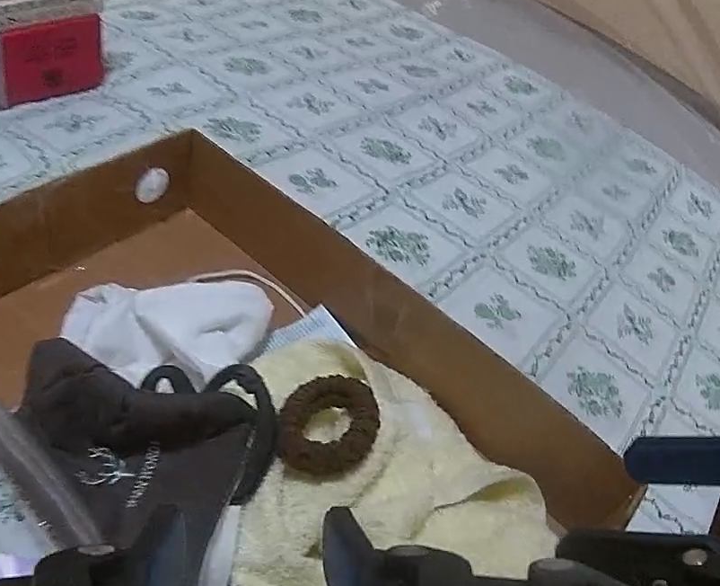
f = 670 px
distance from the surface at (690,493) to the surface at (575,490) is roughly 14 centimetres
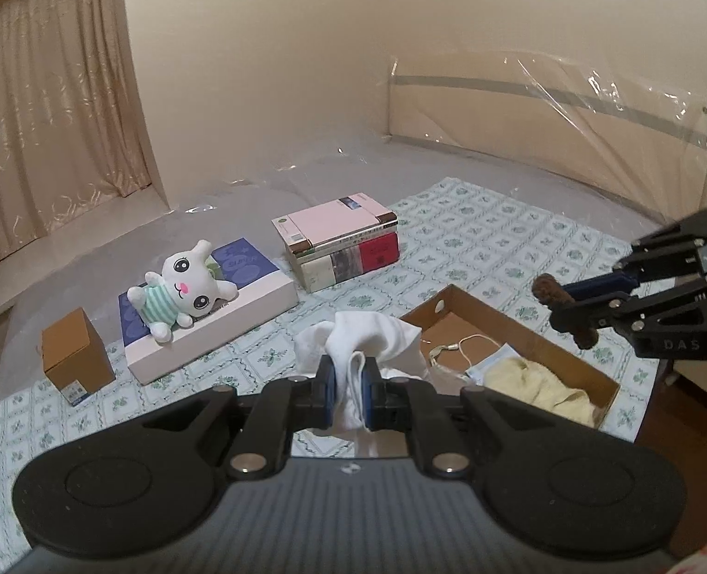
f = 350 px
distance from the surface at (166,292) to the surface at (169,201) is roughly 89 centimetres
